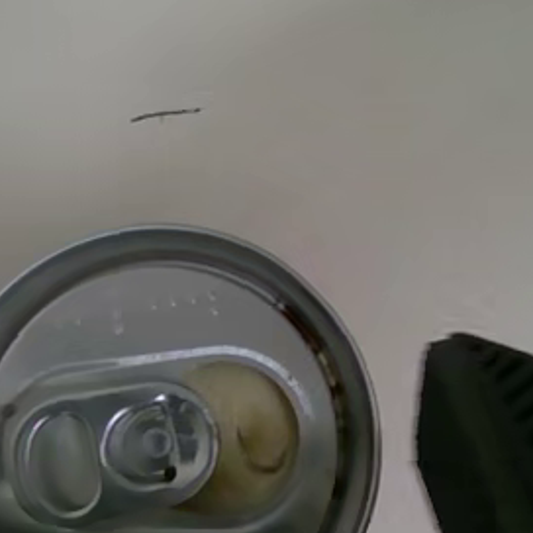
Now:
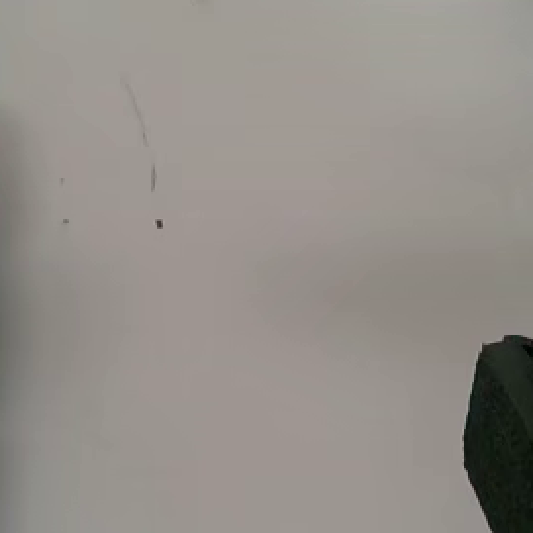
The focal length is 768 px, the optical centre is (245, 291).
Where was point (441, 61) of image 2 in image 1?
out of view
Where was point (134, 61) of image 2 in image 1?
out of view
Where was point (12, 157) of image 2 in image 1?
out of view
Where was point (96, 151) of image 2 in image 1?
out of view
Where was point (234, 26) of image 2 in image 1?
out of view
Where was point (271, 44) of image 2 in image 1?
out of view
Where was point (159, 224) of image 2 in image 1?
out of view
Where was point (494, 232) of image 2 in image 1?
out of view
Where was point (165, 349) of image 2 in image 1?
out of view
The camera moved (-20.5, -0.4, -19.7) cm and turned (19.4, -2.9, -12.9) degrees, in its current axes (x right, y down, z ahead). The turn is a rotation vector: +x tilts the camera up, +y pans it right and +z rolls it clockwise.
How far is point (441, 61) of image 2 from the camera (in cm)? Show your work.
Same point in image 1: out of view, so can't triangulate
Depth by eye ≈ 56.3 cm
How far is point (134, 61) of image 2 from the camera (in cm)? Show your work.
Same point in image 1: out of view, so can't triangulate
Depth by eye ≈ 54.0 cm
